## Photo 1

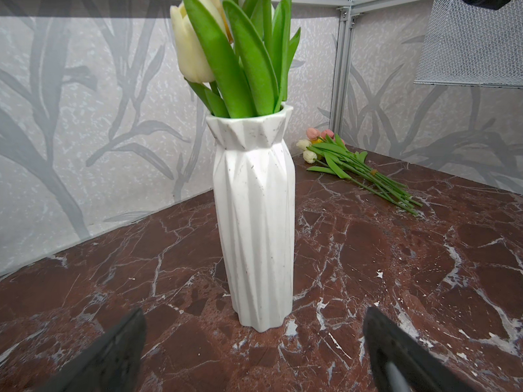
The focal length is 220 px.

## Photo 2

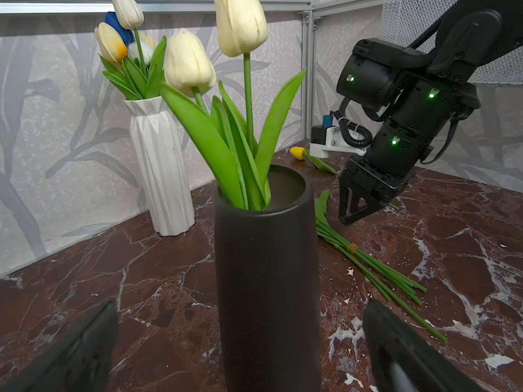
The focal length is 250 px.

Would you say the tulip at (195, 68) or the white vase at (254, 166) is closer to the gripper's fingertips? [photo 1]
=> the white vase
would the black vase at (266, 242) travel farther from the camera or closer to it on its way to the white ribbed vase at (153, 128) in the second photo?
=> farther
